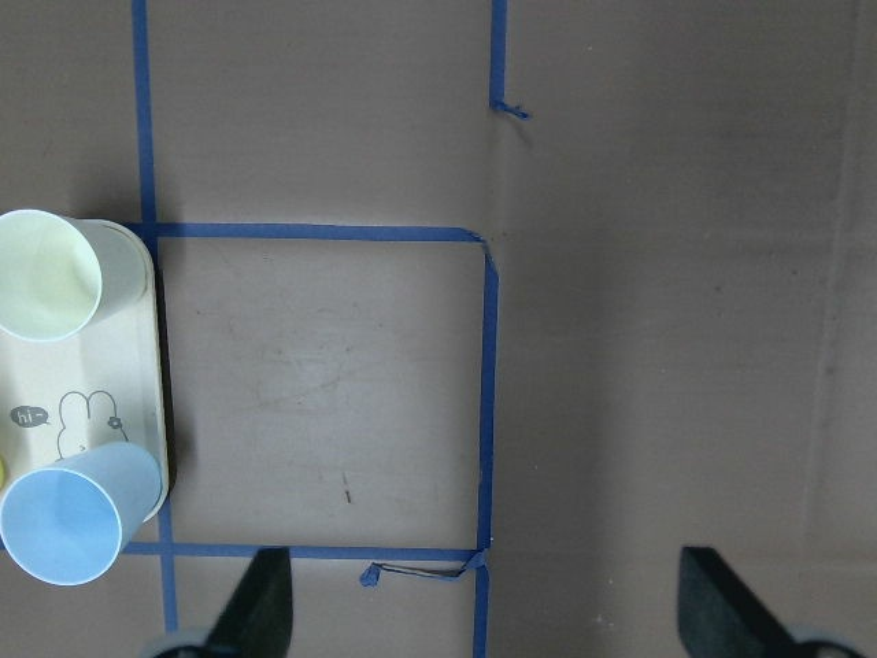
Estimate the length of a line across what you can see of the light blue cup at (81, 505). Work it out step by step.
Physical span ≈ 7.4 cm
Edge pixels: (64, 459), (106, 570)
Apparent span = √((106 - 64)² + (570 - 459)²) = 119 px
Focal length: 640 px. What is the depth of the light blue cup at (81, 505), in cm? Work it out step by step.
Distance from the camera = focal length × physical span / apparent span = 640 × 7.4 / 119 = 39.8 cm
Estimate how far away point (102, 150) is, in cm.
43.6
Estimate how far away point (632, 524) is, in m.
0.474
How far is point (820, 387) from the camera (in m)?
0.456
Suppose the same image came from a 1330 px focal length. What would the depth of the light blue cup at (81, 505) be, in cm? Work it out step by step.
Distance from the camera = focal length × physical span / apparent span = 1330 × 7.4 / 119 = 82.7 cm
